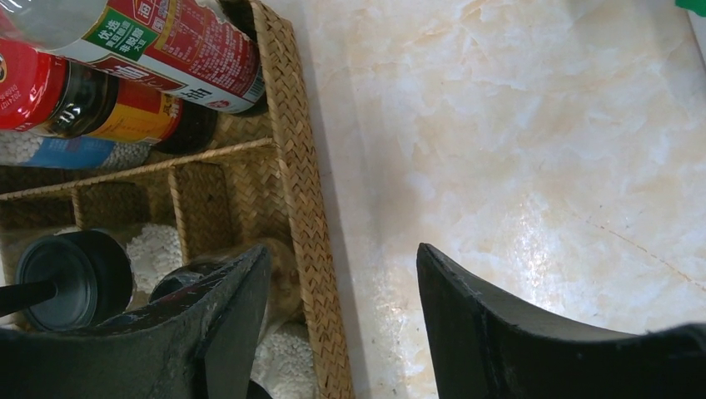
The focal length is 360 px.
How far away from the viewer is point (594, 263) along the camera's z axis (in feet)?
0.781

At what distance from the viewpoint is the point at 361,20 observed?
0.271 m

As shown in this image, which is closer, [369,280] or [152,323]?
[152,323]

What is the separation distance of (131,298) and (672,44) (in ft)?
1.233

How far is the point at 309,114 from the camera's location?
273mm

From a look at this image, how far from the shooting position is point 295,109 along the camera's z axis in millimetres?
248

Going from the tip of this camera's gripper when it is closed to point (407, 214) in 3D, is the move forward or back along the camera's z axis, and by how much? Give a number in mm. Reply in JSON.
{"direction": "forward", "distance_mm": 118}

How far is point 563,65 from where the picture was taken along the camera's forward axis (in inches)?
9.41

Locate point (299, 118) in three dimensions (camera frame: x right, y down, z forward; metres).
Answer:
(-0.038, -0.058, 0.250)

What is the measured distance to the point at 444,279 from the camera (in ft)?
0.354

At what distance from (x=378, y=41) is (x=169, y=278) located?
21.3 cm

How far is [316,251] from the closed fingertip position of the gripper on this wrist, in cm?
10.1

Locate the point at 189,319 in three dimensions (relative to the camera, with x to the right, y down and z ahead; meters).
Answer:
(-0.034, 0.025, 0.074)

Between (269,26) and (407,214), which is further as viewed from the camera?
(407,214)

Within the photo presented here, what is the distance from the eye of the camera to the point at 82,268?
200 millimetres

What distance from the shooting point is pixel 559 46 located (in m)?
0.239

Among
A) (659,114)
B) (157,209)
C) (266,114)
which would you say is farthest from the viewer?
(157,209)

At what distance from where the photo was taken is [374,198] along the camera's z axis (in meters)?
0.272

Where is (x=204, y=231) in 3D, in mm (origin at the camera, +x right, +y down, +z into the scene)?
(-110, 22, 265)

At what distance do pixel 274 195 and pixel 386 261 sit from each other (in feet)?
0.339

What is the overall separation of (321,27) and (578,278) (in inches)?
10.22

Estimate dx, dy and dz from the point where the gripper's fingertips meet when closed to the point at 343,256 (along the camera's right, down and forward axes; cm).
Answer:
(-0.4, 2.2, 13.0)

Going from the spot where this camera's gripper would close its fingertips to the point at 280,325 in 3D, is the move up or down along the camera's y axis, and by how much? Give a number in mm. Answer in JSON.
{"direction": "down", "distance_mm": 66}

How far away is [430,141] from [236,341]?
7.89 inches

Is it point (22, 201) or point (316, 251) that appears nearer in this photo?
point (316, 251)

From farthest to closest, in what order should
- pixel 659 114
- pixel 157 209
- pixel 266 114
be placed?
pixel 157 209 > pixel 266 114 > pixel 659 114

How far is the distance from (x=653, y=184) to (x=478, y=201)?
0.108 metres
